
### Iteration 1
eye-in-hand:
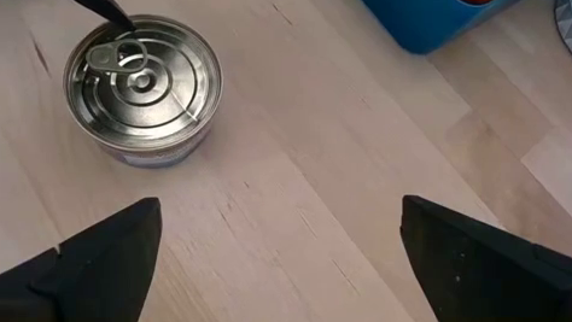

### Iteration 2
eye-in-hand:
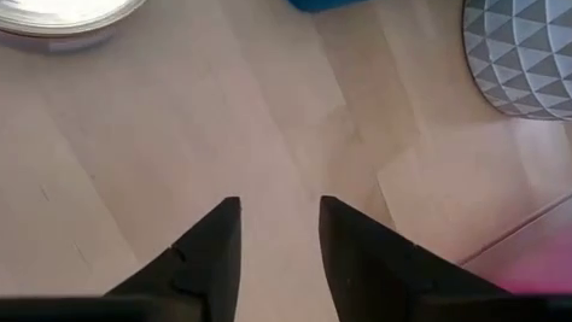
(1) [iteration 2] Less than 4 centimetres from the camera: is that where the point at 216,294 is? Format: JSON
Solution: {"value": false}
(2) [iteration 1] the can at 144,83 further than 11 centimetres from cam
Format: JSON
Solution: {"value": true}
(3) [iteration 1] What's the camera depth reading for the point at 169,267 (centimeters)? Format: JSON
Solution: {"value_cm": 22.1}
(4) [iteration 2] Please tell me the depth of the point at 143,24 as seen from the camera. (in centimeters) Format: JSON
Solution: {"value_cm": 16.7}
